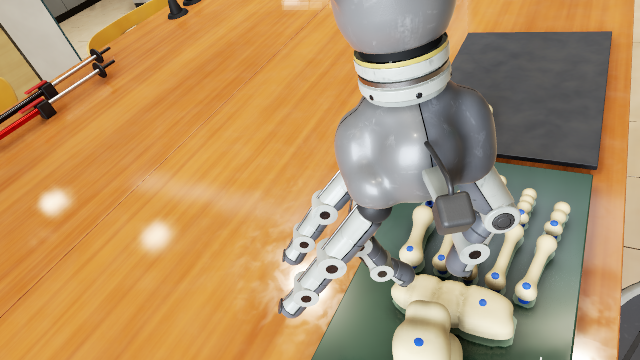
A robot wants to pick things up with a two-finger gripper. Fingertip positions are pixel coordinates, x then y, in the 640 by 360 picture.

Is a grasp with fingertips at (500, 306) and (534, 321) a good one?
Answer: No

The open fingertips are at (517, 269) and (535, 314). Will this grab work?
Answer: No

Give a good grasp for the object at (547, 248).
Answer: [[519, 266], [552, 278]]

